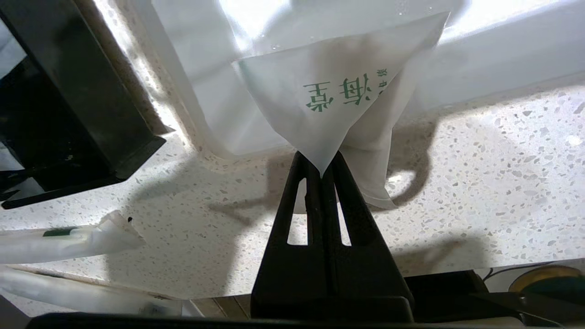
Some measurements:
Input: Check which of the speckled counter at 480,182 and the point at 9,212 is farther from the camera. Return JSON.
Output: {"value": "point at 9,212"}
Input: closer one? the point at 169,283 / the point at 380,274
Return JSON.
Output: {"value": "point at 380,274"}
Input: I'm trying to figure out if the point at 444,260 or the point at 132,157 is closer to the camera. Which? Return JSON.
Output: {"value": "point at 132,157"}
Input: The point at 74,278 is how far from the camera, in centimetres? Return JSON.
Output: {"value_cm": 29.6}
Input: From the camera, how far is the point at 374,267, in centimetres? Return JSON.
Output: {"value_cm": 7.6}
